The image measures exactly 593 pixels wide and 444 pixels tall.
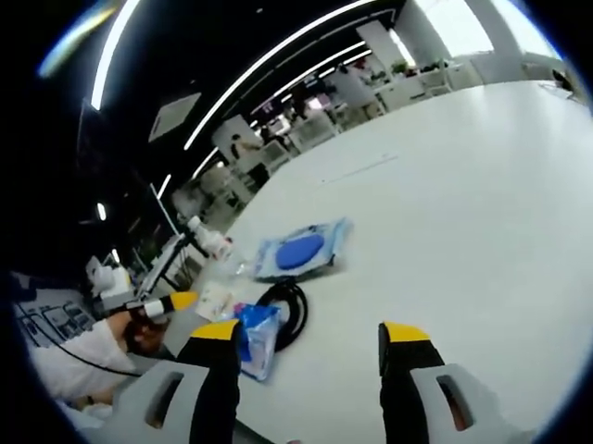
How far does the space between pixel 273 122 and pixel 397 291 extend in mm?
3773

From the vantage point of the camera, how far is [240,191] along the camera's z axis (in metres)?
4.080

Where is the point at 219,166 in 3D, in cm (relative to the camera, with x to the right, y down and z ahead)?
(-228.6, -170.7, 456.9)

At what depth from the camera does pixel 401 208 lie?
0.290m

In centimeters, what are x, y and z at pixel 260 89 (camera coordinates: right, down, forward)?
(-125.2, -389.9, 423.4)

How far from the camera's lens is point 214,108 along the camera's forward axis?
3414 millimetres

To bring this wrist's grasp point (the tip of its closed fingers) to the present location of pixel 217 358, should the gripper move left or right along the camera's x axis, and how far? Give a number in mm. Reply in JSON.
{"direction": "left", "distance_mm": 51}

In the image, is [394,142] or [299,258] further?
[394,142]

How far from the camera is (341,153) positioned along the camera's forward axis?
70.1 centimetres

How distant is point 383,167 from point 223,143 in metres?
5.178

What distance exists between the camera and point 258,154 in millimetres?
2957

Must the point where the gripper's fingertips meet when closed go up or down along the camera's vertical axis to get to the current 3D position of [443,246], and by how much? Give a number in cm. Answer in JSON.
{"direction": "up", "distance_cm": 3.7}

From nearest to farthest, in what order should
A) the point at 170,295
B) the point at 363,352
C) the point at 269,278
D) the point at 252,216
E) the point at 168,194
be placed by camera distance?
the point at 363,352 < the point at 170,295 < the point at 269,278 < the point at 252,216 < the point at 168,194

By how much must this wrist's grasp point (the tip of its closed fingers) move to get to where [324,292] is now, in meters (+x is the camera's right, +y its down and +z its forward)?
(0.014, 0.031, 0.136)

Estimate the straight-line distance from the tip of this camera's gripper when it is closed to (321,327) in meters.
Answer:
0.114

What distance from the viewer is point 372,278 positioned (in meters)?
0.232

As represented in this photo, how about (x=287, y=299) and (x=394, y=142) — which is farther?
(x=394, y=142)

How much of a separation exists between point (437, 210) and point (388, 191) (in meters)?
0.123

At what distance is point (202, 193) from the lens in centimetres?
451.9

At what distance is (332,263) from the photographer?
0.911 ft

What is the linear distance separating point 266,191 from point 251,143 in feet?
8.182

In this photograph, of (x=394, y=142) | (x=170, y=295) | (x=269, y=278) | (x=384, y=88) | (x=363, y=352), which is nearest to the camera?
(x=363, y=352)

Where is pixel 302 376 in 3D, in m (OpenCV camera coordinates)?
(-0.005, 0.167, 0.179)

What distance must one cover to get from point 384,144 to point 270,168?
277.7 centimetres

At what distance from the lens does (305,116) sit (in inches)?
92.59

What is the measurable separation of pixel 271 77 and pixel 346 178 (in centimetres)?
557.0

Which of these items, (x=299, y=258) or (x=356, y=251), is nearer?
(x=356, y=251)
